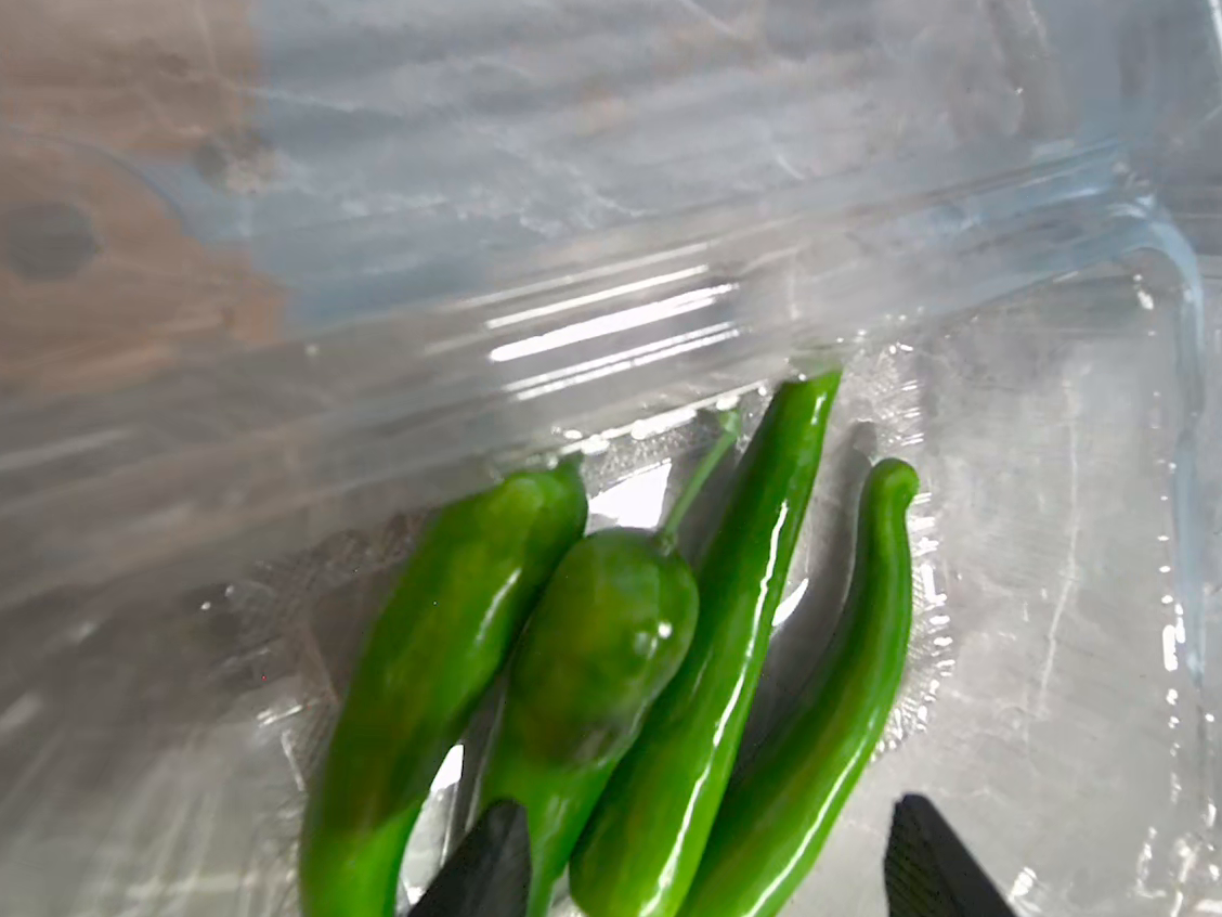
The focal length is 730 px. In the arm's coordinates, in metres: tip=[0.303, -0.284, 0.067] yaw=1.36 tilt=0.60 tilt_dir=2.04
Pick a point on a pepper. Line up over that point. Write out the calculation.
Pepper: pixel (488, 555)
Going straight down, the gripper lands at: (641, 742)
Gap right in the image ~ -0.022 m
Gap up in the image ~ 0.029 m
Image right, in the arm's axes = (cos(yaw), sin(yaw)) = (cos(1.36), sin(1.36)) = (0.209, 0.978)
Image up, in the arm's axes = (-sin(yaw), cos(yaw)) = (-0.978, 0.209)
Move = gap right * image right + gap up * image up = -0.022 * (0.209, 0.978) + 0.029 * (-0.978, 0.209) = (-0.033, -0.015) m
Target = tip + move = (0.303, -0.284) + (-0.033, -0.015) = (0.270, -0.299) m
Distance to move = sqrt((-0.033)**2 + (-0.015)**2) = 0.036 m
Lined up already (within 0.02 m)? 0.036 >= 0.02, so no
